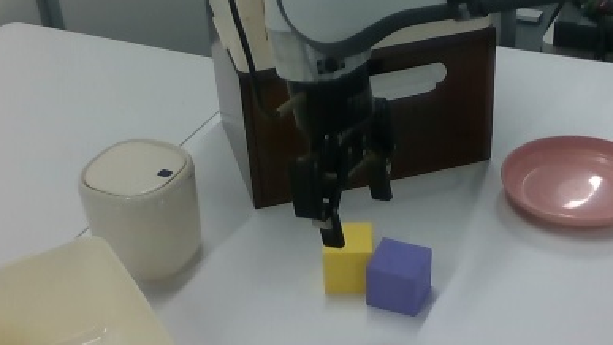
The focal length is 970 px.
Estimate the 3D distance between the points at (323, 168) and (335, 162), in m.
0.02
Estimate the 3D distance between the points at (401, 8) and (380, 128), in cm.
29.1
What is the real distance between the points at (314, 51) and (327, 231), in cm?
17.7
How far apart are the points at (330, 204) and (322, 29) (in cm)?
23.1
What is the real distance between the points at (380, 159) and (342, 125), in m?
0.10
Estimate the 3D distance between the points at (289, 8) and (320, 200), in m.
0.22
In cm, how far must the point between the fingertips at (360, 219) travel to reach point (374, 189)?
4.4
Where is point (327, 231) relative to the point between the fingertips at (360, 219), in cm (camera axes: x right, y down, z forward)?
-3.5, 0.8, -4.8
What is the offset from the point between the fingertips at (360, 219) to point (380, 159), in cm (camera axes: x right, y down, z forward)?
2.0, -5.9, -0.1
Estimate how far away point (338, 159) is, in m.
0.89
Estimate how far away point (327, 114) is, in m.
0.86
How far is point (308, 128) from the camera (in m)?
0.88
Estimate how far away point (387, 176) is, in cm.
96.0
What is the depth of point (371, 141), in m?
0.92
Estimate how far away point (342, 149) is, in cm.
89.0
